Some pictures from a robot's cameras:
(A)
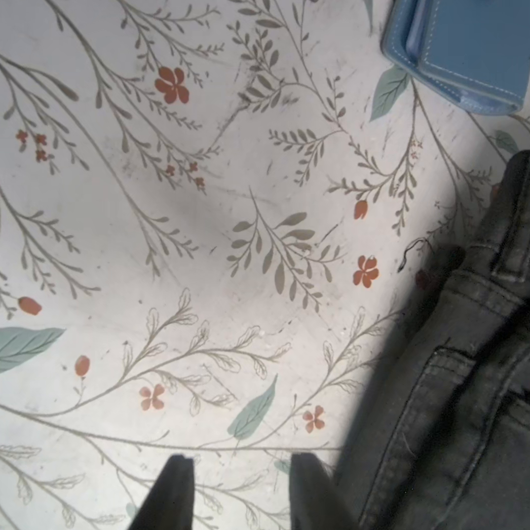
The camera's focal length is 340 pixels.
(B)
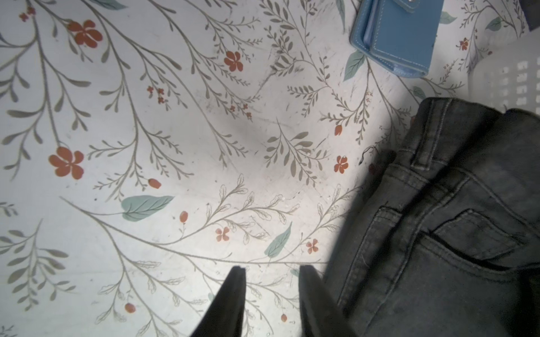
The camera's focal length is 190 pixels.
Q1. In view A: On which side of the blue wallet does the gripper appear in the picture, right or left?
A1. left

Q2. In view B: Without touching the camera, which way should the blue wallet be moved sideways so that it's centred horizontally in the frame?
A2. left

